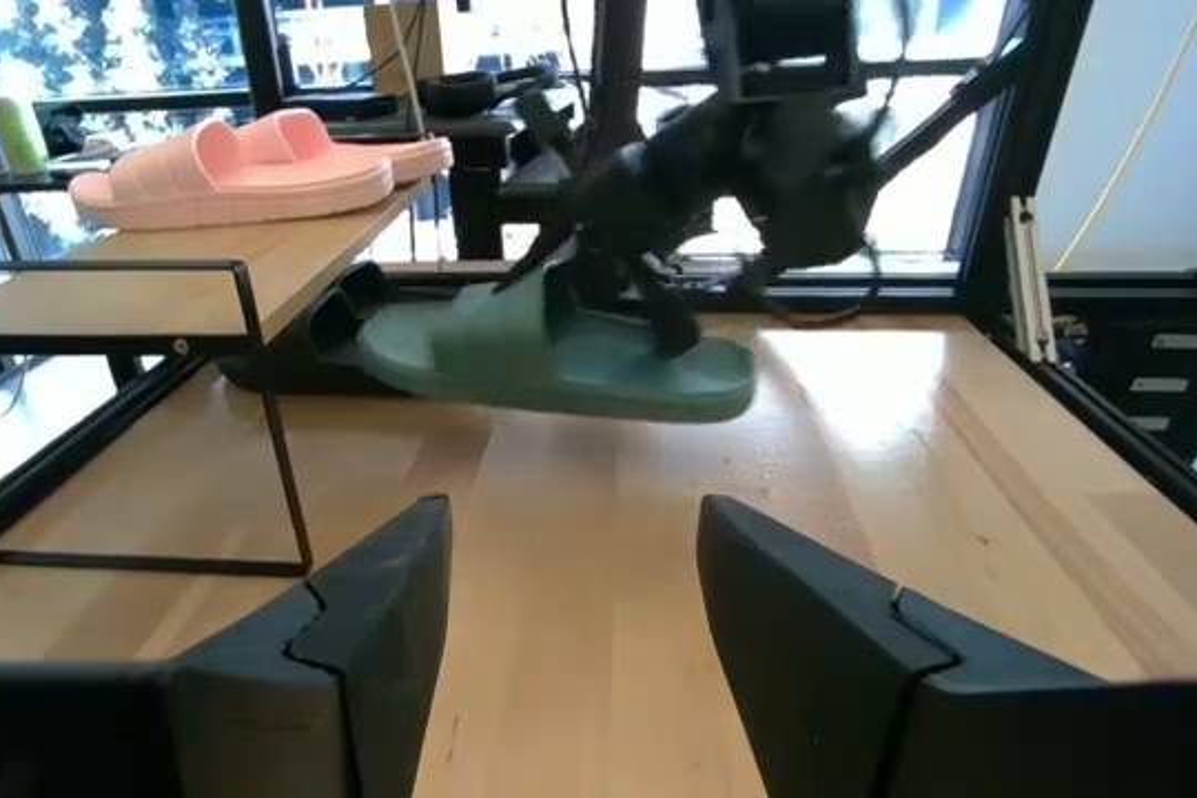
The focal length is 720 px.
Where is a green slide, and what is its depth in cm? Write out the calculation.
Position in the image: (513, 346)
Endpoints: (366, 322), (752, 360)
Size in pixels = √((752 - 366)² + (360 - 322)²) = 388 px
Physical size ≈ 25.4 cm
Distance from the camera = focal length · physical size / size in pixels = 720 · 25.4 / 388 = 47.1 cm
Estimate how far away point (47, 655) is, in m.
0.355
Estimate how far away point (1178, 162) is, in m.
2.331
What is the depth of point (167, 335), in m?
0.334
